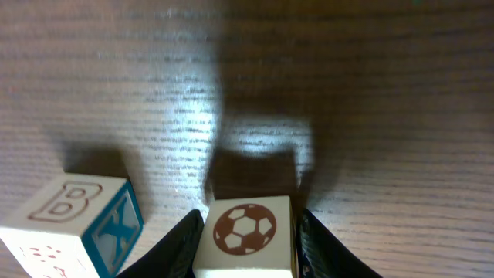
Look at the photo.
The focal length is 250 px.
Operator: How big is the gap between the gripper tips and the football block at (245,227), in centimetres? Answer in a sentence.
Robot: From the fingertips, the distance to the football block at (245,227) comes to 1.3 cm.
